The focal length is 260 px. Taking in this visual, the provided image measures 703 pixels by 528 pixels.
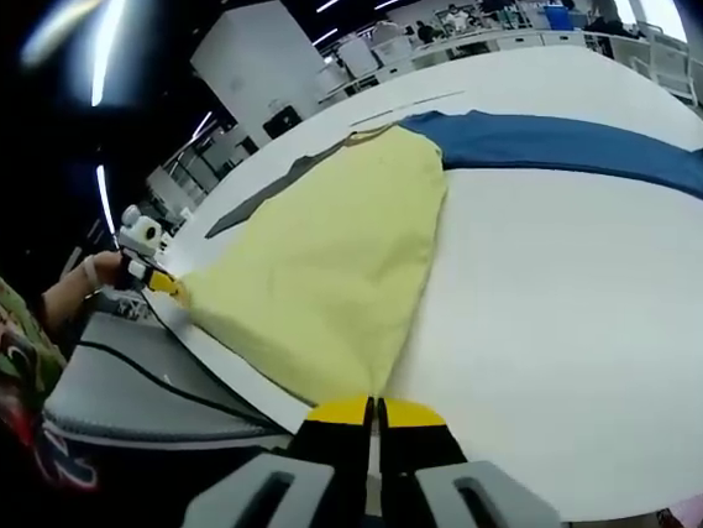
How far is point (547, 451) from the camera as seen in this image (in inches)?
2.44

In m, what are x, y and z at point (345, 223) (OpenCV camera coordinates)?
(-0.006, -0.037, 0.235)

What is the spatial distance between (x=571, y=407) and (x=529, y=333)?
0.145 ft

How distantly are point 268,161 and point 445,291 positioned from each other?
914mm

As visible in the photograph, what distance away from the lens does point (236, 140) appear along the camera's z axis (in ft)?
10.679

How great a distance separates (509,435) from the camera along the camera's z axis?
0.078m

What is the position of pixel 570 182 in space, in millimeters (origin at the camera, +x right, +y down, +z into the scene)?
(164, -65, 139)

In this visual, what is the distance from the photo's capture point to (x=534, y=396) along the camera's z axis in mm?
82

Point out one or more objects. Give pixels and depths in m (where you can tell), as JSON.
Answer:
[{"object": "yellow garment", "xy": [320, 267], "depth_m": 0.210}, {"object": "white table", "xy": [580, 329], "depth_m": 0.086}, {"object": "blue band", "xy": [567, 141]}]

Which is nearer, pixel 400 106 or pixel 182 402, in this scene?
pixel 182 402

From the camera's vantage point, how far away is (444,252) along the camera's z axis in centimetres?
16.6

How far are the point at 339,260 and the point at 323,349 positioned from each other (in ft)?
0.242

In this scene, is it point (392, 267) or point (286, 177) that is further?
point (286, 177)

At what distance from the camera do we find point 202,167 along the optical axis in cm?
508.5

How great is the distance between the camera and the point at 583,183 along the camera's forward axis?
131 mm

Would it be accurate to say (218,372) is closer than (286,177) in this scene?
Yes

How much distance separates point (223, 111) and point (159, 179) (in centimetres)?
319.2

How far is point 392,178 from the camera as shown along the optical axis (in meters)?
0.256
